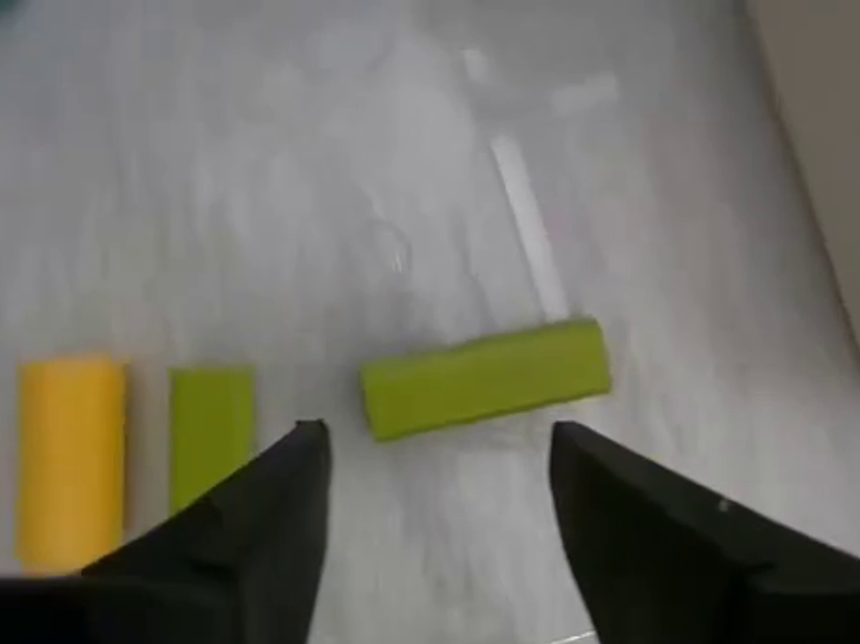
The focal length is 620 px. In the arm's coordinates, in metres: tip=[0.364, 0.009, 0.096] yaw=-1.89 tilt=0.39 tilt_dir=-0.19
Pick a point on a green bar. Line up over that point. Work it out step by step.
Green bar: pixel (483, 379)
Going straight down, the gripper lands at: (429, 407)
Gap right in the image ≈ 0.017 m
Gap up in the image ≈ 0.009 m
Image right, in the arm's axes = (cos(yaw), sin(yaw)) = (cos(-1.89), sin(-1.89)) = (-0.314, -0.949)
Image up, in the arm's axes = (-sin(yaw), cos(yaw)) = (0.949, -0.314)
Move = gap right × image right + gap up × image up = 0.017 × (-0.314, -0.949) + 0.009 × (0.949, -0.314) = (0.003, -0.019) m
Target = tip + move = (0.364, 0.009) + (0.003, -0.019) = (0.367, -0.010) m
Distance to move = √(0.003² + (-0.019)²) = 0.019 m
Lined up to begin with (within 0.02 m)? 0.019 < 0.02, so yes
